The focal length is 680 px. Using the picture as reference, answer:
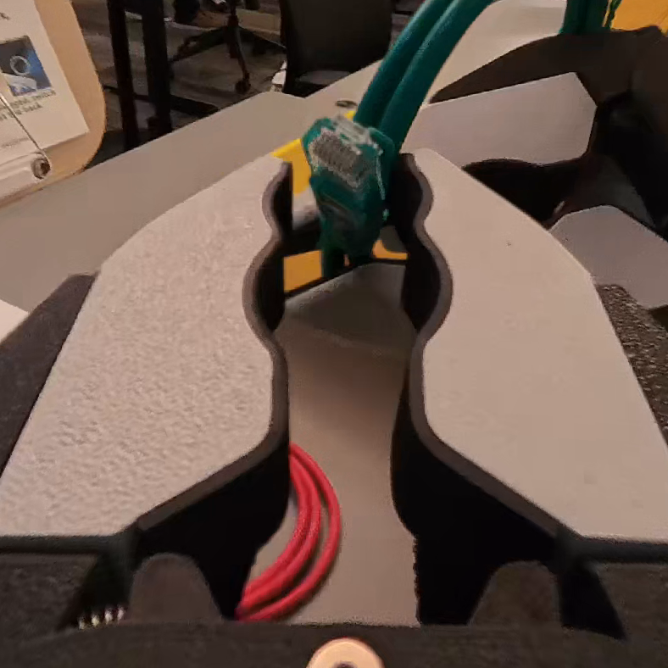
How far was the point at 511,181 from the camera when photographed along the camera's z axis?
165mm

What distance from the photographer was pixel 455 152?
0.16 meters

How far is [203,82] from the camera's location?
115.45 inches

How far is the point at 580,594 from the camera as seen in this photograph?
68 millimetres

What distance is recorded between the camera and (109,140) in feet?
7.80

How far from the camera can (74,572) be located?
0.216 ft
